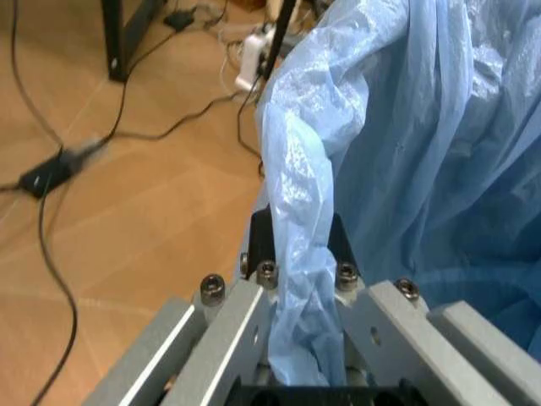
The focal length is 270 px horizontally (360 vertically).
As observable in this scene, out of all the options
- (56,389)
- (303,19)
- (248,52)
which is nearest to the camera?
(56,389)

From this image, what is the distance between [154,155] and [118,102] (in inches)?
9.26

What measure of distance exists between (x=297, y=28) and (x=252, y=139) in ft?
3.459

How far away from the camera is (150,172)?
2.656 ft

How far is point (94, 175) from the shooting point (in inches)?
29.44

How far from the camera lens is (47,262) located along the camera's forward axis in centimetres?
59.2

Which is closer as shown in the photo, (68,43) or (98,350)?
(98,350)

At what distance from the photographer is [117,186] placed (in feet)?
2.460

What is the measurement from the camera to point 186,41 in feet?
4.325

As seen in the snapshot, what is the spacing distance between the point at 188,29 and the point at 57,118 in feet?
2.541

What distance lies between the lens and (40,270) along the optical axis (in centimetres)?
57.9

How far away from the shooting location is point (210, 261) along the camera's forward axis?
0.701 meters

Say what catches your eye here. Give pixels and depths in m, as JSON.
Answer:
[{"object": "wooden floor", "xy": [127, 212], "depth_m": 0.712}]

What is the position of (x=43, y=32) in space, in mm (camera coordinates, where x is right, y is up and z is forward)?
(-877, 504, 1046)

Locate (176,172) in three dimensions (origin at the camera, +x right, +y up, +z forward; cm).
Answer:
(-28.7, 7.8, 83.8)

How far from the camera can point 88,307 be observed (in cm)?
56.5

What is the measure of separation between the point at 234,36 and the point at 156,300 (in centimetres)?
122.7

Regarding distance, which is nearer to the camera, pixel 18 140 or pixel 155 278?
pixel 155 278
